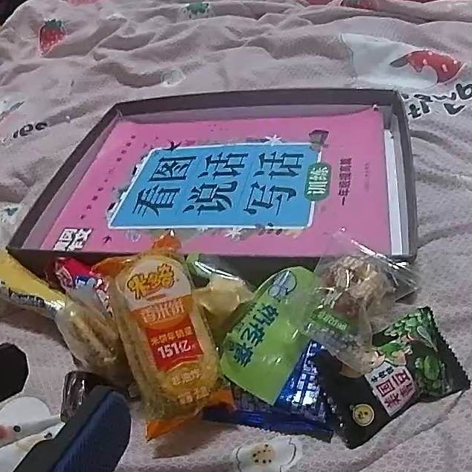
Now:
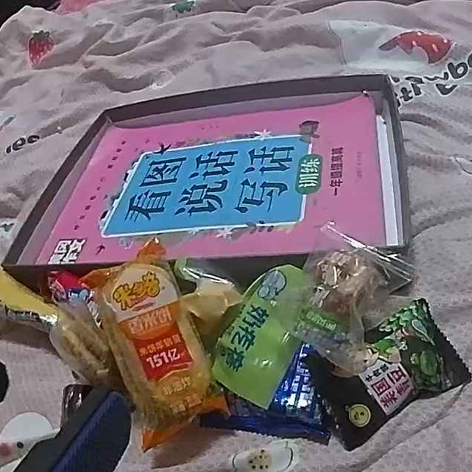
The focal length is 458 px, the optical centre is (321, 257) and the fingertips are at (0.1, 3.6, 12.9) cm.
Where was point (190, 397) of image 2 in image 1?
[198, 390]
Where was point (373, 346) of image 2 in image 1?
[379, 349]
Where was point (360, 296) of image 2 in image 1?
[370, 301]
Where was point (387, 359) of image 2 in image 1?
[393, 362]
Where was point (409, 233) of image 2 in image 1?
[414, 244]
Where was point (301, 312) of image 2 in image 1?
[312, 312]
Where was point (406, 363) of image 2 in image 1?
[411, 367]
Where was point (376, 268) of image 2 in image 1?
[385, 274]
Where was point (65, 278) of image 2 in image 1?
[73, 266]
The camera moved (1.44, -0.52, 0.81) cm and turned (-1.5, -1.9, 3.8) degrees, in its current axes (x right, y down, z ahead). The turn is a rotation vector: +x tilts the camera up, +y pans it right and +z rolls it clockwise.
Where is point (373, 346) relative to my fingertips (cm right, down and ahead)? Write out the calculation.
Same point in image 1: (379, 349)
Lens distortion: small
Corrected for the turn = (379, 349) rotated by (1.5, 1.9, -3.8) degrees = (400, 332)
Parallax in x = 400 - 373 = 27 px
Pixels from centre = 400 - 321 = 79 px
Depth = (focal length · move right - pixels from centre · move ahead) / parallax = (458 · 1.44 - 79 · 0.81) / 27 = (659.52 - 63.99) / 27 = 595.53 / 27 = 22.1 cm
Right of the camera = (x - centre x) · depth / focal length = (373 - 321) · 22.1 / 458 = 2.5 cm
Down from the camera = (y - centre y) · depth / focal length = (346 - 257) · 22.1 / 458 = 4.3 cm
Offset = (right, down, depth) - fingertips = (2.5, 4.3, 22.1) - (0.1, 3.6, 12.9) = (2.4, 0.7, 9.2) cm
Between the fingers? no
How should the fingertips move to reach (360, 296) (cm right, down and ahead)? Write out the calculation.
Same point in image 1: (370, 301)
Lens distortion: small
Corrected for the turn = (370, 301) rotated by (1.5, 1.9, -3.8) degrees = (388, 285)
Parallax in x = 388 - 360 = 28 px
Pixels from centre = 388 - 321 = 67 px
Depth = (focal length · move right - pixels from centre · move ahead) / parallax = (458 · 1.44 - 67 · 0.81) / 28 = (659.52 - 54.27) / 28 = 605.25 / 28 = 21.6 cm
Right of the camera = (x - centre x) · depth / focal length = (360 - 321) · 21.6 / 458 = 1.8 cm
Down from the camera = (y - centre y) · depth / focal length = (296 - 257) · 21.6 / 458 = 1.8 cm
Offset = (right, down, depth) - fingertips = (1.8, 1.8, 21.6) - (0.1, 3.6, 12.9) = (1.7, -1.8, 8.7) cm
Between the fingers? no
